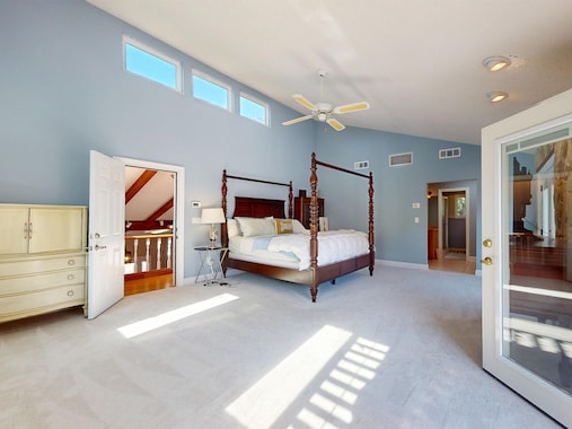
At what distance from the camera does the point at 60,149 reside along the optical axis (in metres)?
3.21

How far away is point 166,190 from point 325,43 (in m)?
5.46

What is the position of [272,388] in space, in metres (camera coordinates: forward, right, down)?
(1.87, -0.11, 1.22)

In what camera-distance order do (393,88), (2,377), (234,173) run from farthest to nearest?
(234,173) → (393,88) → (2,377)

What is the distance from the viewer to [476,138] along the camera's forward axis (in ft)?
17.9

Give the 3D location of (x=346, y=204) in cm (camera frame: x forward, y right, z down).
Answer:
(748, 162, -26)

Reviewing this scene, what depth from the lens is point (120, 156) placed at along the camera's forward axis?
380cm

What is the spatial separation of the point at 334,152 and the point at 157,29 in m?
5.10

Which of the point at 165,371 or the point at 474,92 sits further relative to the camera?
the point at 474,92

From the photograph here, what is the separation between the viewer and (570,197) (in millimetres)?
1875

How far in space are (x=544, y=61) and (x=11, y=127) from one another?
5.39 m

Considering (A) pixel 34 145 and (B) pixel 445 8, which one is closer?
(B) pixel 445 8

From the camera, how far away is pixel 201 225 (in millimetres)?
4972

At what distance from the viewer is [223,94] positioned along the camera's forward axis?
17.7 feet

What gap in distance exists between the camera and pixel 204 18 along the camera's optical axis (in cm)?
336

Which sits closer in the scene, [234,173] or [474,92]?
[474,92]

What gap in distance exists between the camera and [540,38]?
86.6 inches

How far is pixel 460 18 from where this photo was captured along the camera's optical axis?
7.14 ft

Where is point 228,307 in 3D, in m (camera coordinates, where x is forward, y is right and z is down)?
(3.54, -0.79, 1.25)

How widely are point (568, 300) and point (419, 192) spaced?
4.96 m

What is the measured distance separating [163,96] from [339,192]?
196 inches

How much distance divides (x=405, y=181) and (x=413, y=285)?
9.07 feet

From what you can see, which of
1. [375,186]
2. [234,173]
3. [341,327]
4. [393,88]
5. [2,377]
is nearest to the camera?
[2,377]
